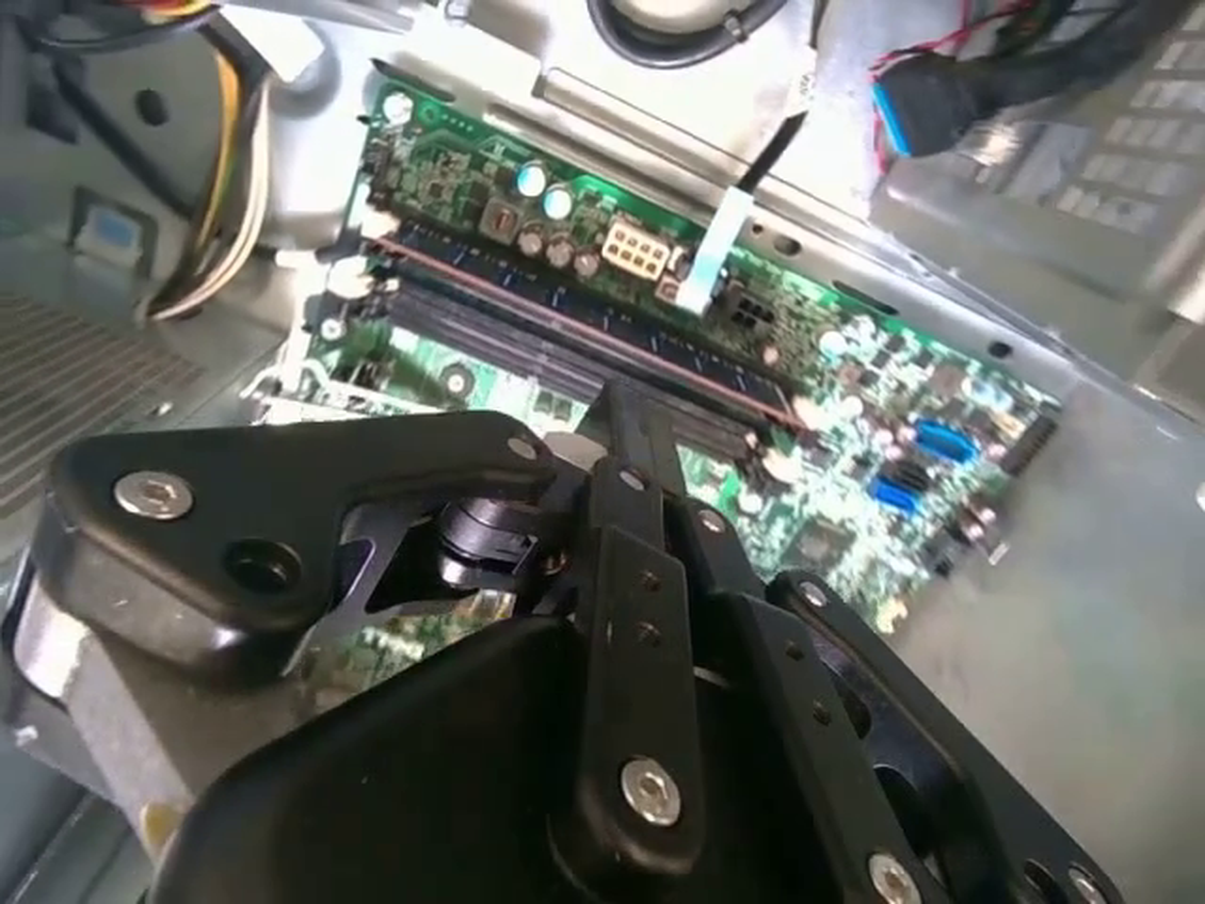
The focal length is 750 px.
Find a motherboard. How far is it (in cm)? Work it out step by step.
Position in the image: (885, 443)
Endpoints: (362, 258), (1007, 484)
Size in pixels = sqrt((1007 - 362)^2 + (484 - 258)^2) = 683 px
True size: about 23.3 cm
Distance from the camera = focal length * true size / size in pixels = 750 * 23.3 / 683 = 25.6 cm
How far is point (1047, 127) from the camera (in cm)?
15.5
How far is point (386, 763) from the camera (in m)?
0.062
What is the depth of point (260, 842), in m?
0.052
